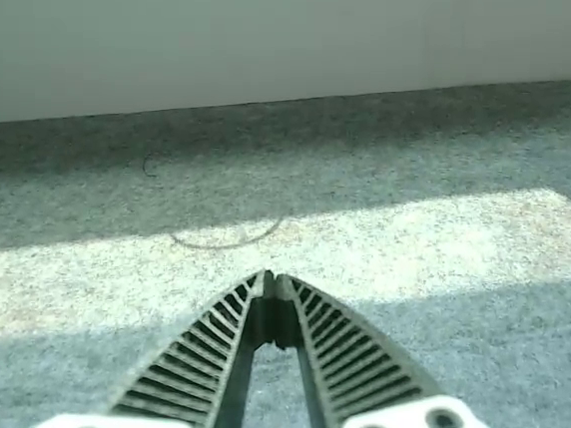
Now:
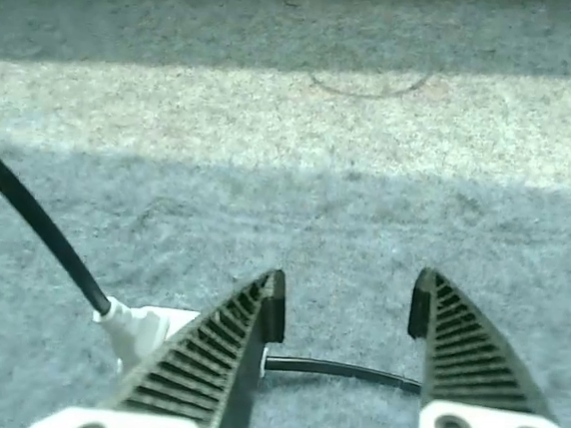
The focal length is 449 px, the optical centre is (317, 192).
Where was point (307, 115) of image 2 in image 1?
[169, 273]
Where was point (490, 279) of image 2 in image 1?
hidden
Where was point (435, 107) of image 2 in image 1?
[289, 246]
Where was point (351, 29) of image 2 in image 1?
[208, 190]
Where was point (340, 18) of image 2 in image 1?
[198, 181]
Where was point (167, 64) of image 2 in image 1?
[22, 246]
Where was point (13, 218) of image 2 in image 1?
out of view
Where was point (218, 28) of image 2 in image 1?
[77, 205]
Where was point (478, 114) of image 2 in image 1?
[327, 247]
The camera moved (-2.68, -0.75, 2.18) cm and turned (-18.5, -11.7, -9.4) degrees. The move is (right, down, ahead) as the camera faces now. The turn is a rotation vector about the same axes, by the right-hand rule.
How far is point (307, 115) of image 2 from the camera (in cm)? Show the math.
Same point in image 1: (169, 273)
Lens distortion: small
Corrected for the turn = (169, 273) rotated by (18.5, 11.7, 9.4) degrees = (267, 110)
Parallax in x = 267 − 307 = -40 px
Pixels from centre = 267 − 317 = -50 px
Depth = (focal length × move right − pixels from centre × move ahead) ÷ parallax = (449 × (-2.68) − (-50) × 2.18) ÷ (-40) = (-1203.32 − (-109)) ÷ (-40) = -1094.32 ÷ (-40) = 27.4 cm
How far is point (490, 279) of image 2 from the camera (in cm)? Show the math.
Same point in image 1: hidden, so can't triangulate
Depth by eye ≈ 21.2 cm
